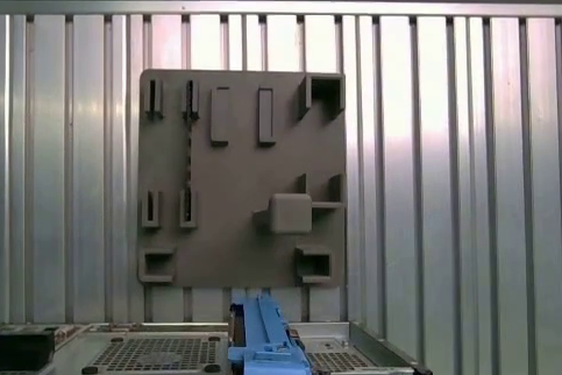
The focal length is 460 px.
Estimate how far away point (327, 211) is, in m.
0.465
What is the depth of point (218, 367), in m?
0.316
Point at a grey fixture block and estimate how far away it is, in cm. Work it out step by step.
Pixel: (243, 147)
Endpoints: (242, 72), (242, 285)
Span in pixels = 285 - 72 = 213 px
Actual span ~ 21.3 cm
Distance = focal length * actual span / span in pixels = 460 * 21.3 / 213 = 46.0 cm
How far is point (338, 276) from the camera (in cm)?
46.2
